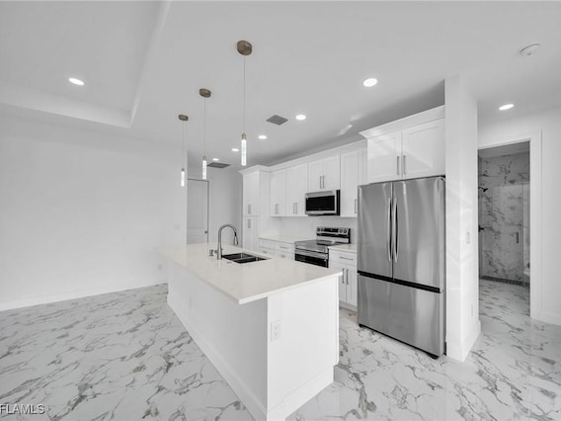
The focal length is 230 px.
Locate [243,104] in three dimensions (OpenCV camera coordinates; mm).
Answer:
(-422, -1246, 2752)

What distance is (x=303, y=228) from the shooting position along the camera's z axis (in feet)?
15.7

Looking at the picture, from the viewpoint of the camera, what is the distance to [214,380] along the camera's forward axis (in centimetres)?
190

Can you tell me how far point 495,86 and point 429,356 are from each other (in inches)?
107

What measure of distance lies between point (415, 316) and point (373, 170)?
1665 mm

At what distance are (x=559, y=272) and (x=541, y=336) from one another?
0.84 metres

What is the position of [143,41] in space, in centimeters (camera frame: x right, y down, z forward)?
(-120, -151, 213)

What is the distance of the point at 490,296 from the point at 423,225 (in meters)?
2.85

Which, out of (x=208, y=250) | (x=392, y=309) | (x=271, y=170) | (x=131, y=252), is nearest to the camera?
(x=392, y=309)

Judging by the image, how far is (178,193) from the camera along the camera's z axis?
4.68m

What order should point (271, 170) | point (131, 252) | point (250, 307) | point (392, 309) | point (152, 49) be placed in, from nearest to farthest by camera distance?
point (250, 307) < point (152, 49) < point (392, 309) < point (131, 252) < point (271, 170)

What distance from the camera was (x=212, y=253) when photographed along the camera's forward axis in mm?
2627

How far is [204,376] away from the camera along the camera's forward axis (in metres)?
1.97

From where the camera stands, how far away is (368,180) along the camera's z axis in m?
2.86

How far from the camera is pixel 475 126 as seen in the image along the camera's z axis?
7.94ft

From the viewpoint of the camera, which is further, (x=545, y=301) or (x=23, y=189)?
(x=23, y=189)

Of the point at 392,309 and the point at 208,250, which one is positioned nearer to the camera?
the point at 392,309

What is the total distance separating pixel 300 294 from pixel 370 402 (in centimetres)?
92

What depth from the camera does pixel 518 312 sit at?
118 inches

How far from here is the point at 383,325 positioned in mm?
2489

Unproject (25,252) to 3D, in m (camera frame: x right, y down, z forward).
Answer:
(-3.60, 0.60, 3.49)

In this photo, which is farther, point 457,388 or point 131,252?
point 131,252

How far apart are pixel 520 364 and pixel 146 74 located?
433 cm
